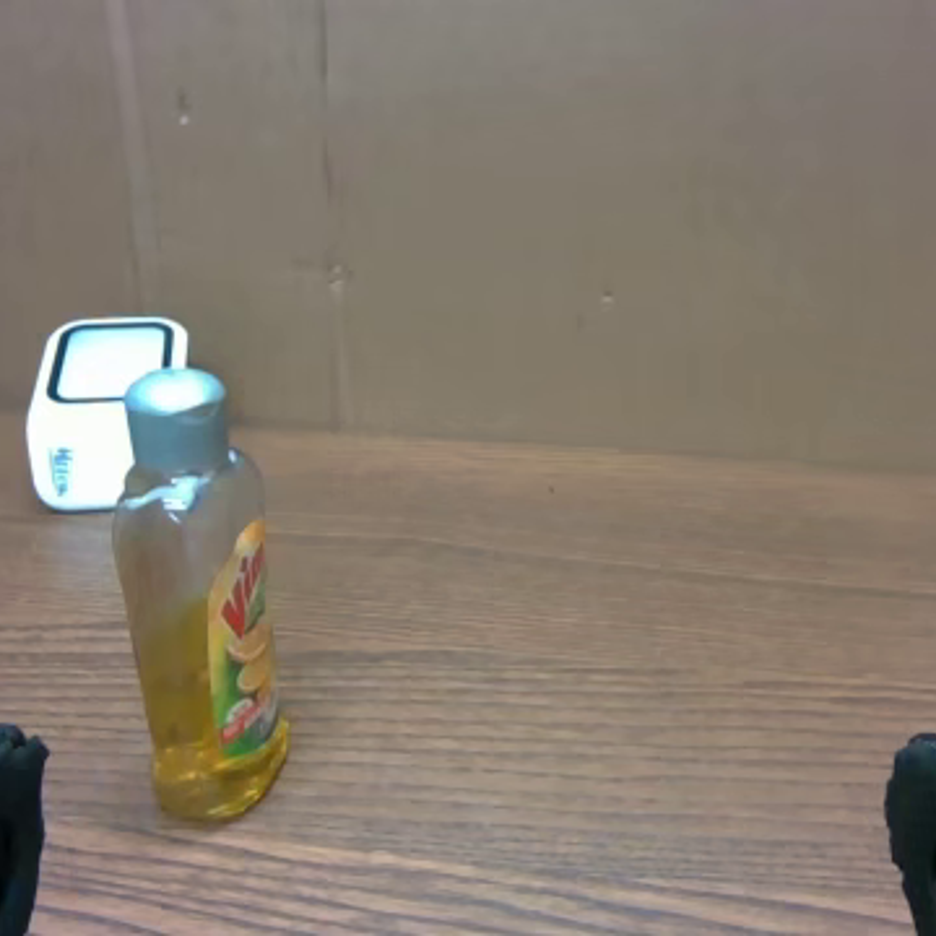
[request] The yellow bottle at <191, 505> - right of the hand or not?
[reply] No
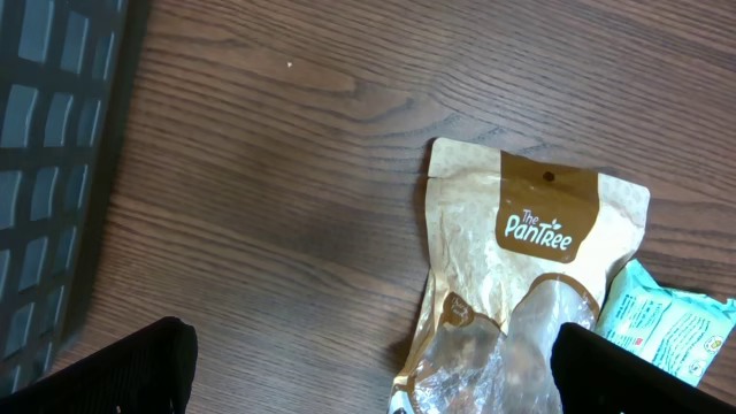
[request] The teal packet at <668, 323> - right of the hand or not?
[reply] Yes
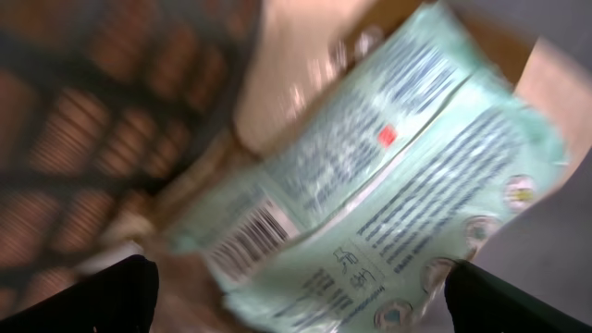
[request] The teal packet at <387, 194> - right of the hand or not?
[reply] Yes
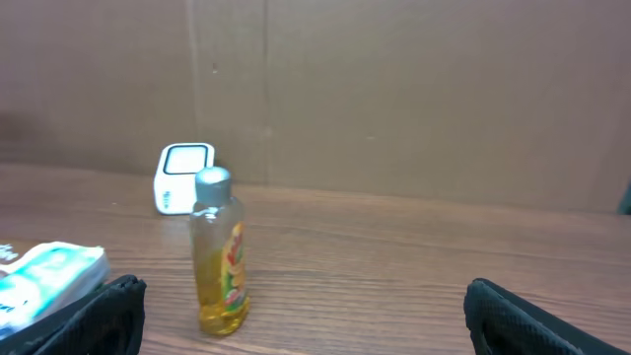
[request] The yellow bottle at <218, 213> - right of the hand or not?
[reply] No
